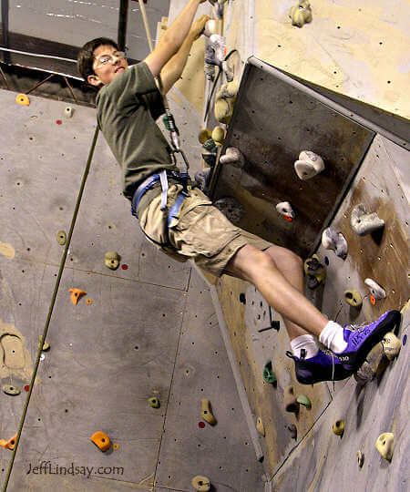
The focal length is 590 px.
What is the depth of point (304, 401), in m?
2.662
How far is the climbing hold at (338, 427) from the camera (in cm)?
230.7
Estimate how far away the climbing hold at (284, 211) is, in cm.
271.5
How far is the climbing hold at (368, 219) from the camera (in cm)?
216.8
